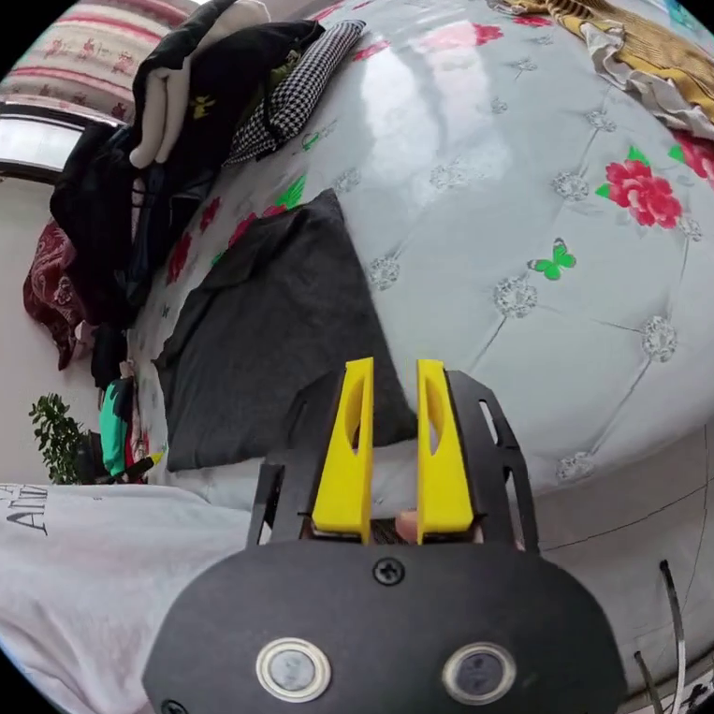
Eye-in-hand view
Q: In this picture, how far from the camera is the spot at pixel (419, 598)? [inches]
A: Somewhere near 1.4 inches.
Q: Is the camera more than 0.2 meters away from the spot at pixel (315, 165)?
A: yes
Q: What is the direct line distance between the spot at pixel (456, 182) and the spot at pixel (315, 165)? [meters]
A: roughly 0.199 meters
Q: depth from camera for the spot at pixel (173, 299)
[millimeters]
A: The spot at pixel (173, 299) sits about 511 millimeters away.
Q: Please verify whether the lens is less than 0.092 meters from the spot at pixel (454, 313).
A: no
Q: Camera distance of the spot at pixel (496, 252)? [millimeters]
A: Depth: 172 millimeters.
